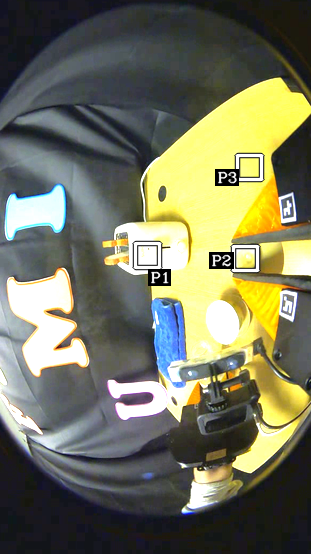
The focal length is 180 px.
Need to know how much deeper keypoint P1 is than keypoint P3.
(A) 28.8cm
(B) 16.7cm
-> (B) 16.7cm
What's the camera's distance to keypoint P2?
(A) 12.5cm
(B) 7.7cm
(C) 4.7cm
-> (A) 12.5cm
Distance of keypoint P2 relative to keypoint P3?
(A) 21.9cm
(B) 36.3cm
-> (A) 21.9cm
